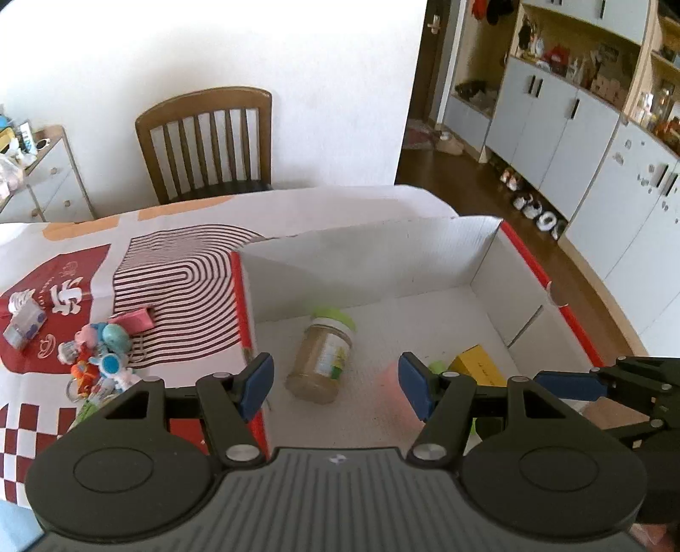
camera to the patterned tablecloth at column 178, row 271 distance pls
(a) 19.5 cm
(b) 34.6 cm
b
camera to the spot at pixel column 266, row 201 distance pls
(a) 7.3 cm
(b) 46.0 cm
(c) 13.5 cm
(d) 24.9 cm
b
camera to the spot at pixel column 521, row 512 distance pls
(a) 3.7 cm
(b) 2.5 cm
a
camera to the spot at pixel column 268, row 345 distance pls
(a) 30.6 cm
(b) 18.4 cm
a
